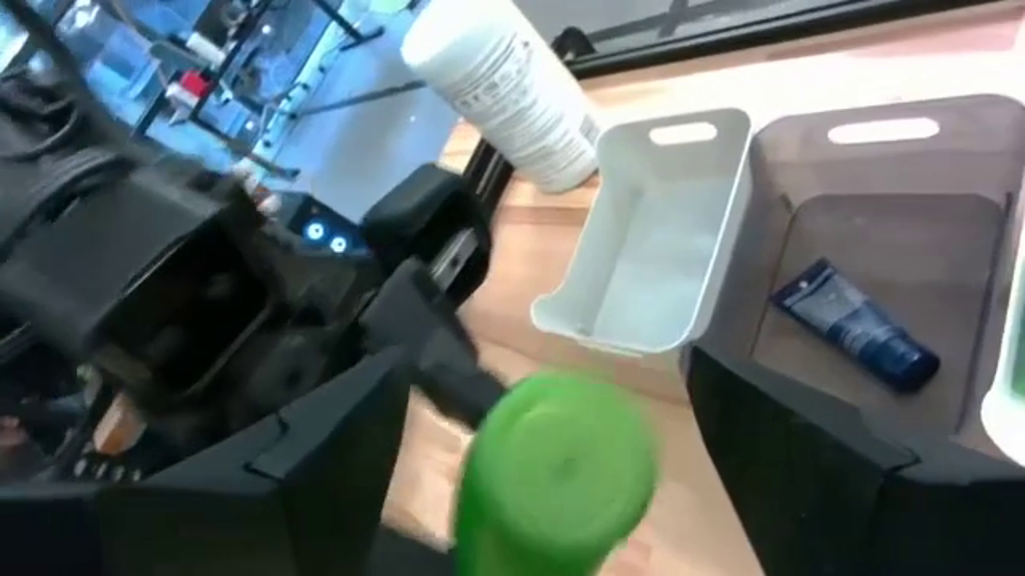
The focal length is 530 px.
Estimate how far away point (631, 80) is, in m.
0.597
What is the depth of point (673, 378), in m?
0.403
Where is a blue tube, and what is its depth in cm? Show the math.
Position in the image: (854, 325)
Edge pixels: (796, 279), (920, 387)
Apparent size = sqrt((920 - 796)^2 + (387 - 279)^2) = 164 px
True size: about 10.0 cm
Depth = focal length * true size / apparent size = 530 * 10.0 / 164 = 32.3 cm
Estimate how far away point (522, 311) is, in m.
0.542
